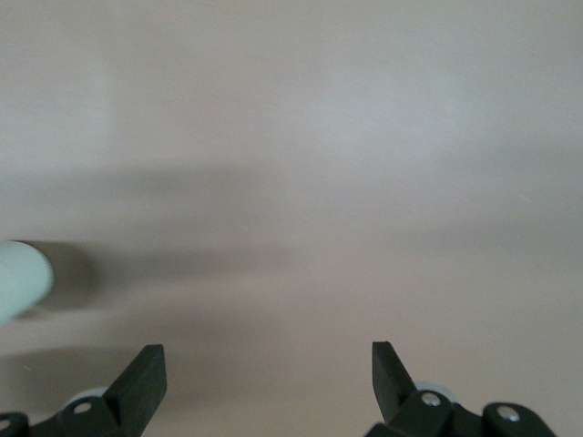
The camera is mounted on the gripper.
Quick one: the surface at (219, 35) nearer the lens than the surface at (530, 221)?
yes
For this image, determine the depth of the surface at (417, 163). I need it in mm.
396 mm
Need the farther of the surface at (514, 232) and the surface at (92, 96) from the camera.
the surface at (514, 232)
distance from camera to the surface at (250, 123)? I need it in mm.
377 mm
How far away does the surface at (110, 79) sit from the point where this was shot? I need it in mm.
361 mm
